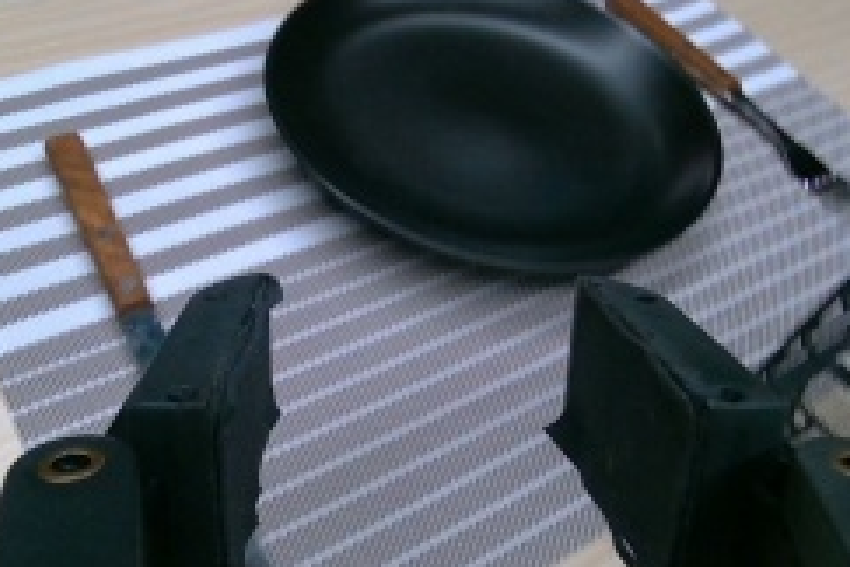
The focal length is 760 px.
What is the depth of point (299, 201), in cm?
32.7
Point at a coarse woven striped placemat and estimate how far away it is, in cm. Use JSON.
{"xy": [425, 502], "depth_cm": 25.1}
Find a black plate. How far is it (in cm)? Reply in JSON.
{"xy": [487, 117], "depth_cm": 36.6}
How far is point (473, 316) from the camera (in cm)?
30.0
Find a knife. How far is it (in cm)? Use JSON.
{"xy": [68, 155], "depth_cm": 31.4}
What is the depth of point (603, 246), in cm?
30.5
